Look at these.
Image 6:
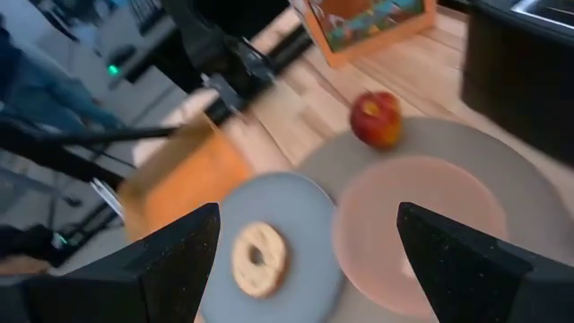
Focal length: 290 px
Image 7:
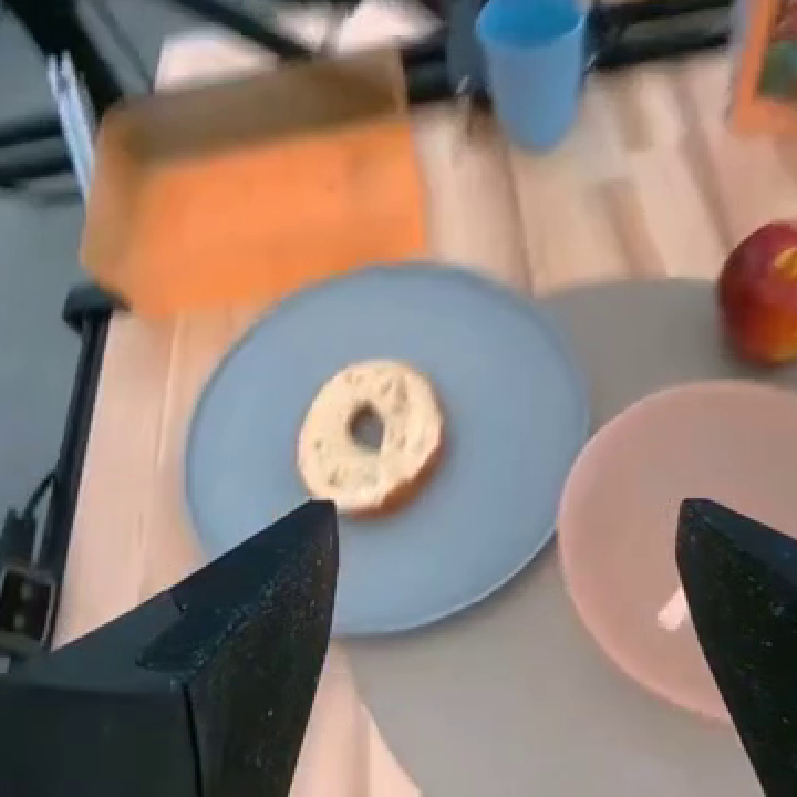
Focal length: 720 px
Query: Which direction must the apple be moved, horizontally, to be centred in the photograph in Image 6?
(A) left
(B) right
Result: (A) left
